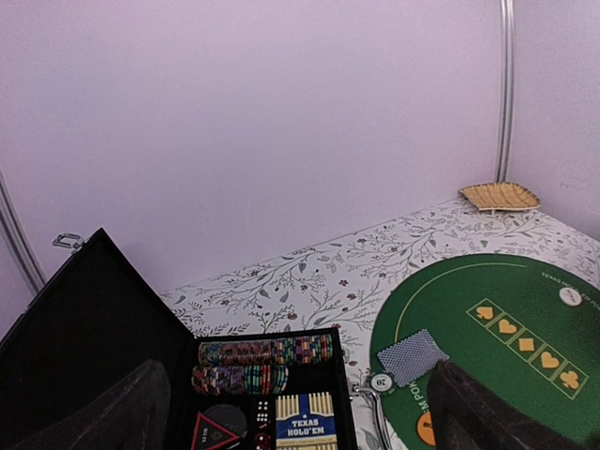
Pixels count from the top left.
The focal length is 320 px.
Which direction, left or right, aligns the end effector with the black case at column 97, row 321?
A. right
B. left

B.

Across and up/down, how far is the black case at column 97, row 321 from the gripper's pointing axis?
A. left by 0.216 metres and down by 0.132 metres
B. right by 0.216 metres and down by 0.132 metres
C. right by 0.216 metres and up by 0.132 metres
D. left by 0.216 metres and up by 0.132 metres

A.

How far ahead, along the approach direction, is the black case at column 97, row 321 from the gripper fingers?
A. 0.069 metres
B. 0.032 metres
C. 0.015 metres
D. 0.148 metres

D.

